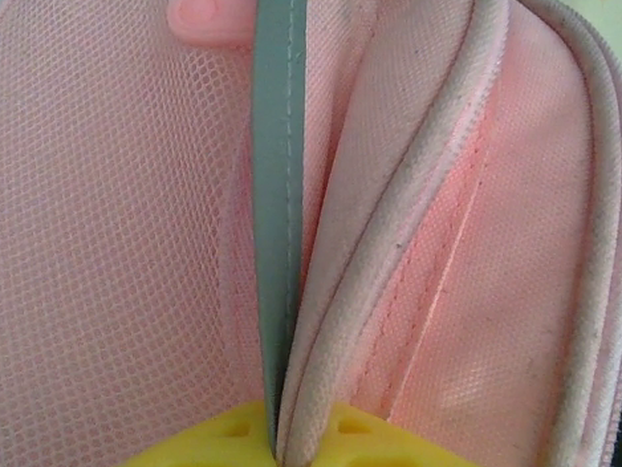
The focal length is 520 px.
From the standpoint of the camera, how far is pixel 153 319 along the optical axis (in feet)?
0.430

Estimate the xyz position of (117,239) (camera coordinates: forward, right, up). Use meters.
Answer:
(0.140, -0.053, -0.002)

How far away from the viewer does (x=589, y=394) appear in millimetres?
86

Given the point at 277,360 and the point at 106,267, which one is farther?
the point at 106,267

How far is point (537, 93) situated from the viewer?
0.113 m

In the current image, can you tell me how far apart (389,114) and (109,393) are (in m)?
0.092

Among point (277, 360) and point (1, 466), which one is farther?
point (1, 466)

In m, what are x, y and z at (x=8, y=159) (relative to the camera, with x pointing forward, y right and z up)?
(0.150, -0.090, 0.022)

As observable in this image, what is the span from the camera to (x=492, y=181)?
11.0 cm

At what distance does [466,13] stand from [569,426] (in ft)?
0.244

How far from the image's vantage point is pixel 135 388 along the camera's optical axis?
0.407ft

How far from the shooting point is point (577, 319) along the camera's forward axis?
0.092m

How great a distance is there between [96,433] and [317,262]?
75 millimetres

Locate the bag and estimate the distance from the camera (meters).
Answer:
(444, 224), 0.105 meters

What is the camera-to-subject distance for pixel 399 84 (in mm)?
94

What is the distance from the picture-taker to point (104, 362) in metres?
0.126

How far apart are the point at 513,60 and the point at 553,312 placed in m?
0.056
